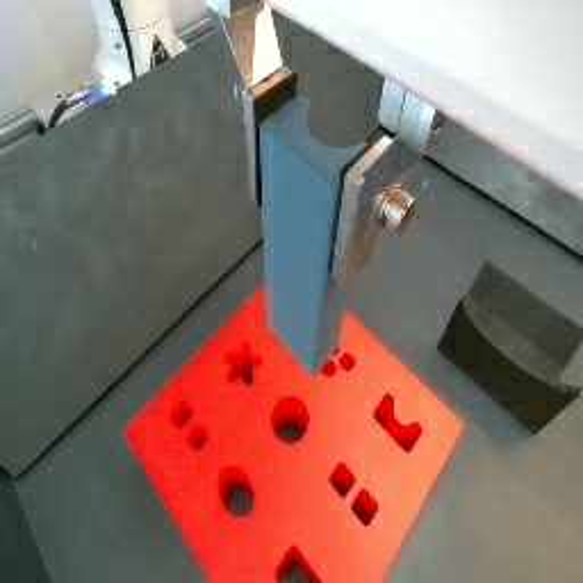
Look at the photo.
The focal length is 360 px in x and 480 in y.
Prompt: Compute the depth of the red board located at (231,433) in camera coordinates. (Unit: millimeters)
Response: 333

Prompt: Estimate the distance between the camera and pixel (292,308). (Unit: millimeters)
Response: 178

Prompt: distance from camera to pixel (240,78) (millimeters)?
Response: 127

